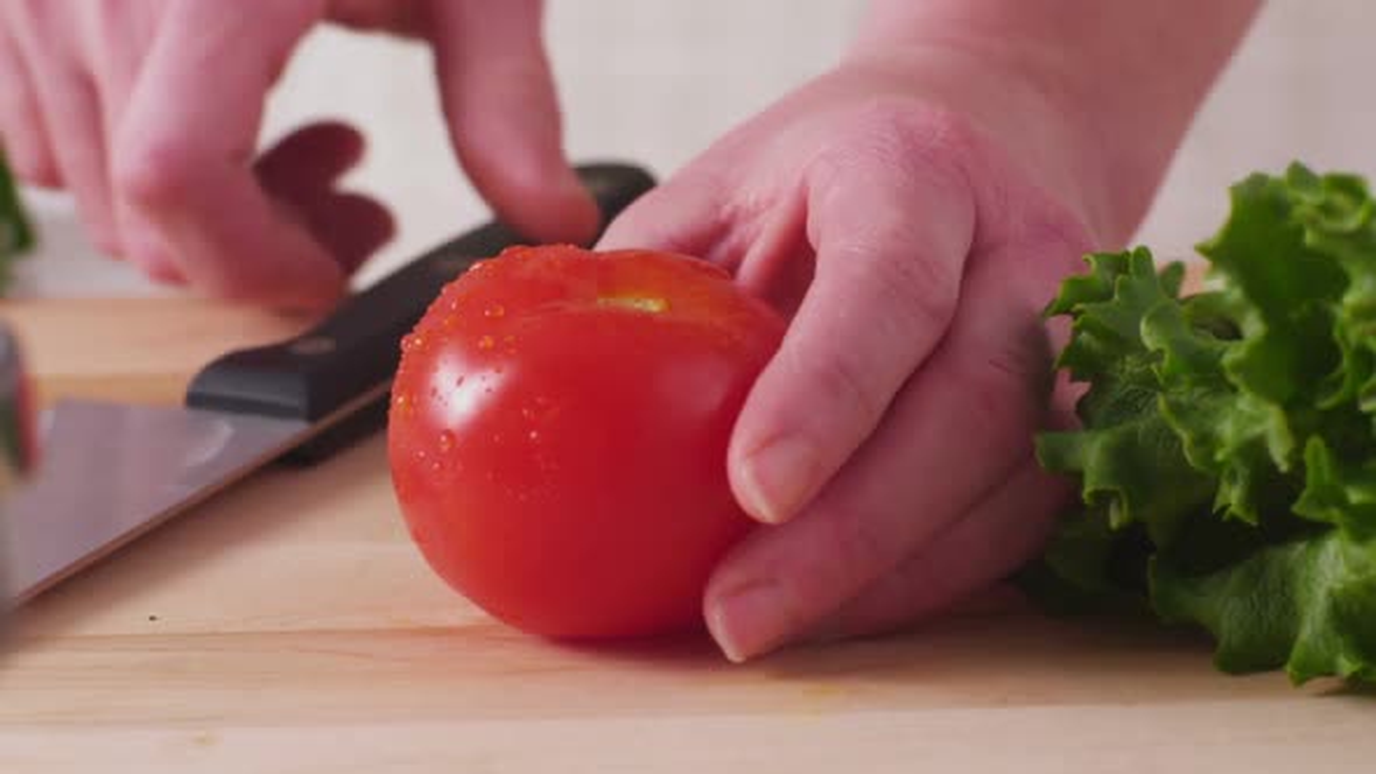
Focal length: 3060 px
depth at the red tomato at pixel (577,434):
51.6 cm.
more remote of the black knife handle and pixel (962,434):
The black knife handle.
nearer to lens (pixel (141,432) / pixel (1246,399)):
Pixel (1246,399).
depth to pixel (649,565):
52.4 cm.
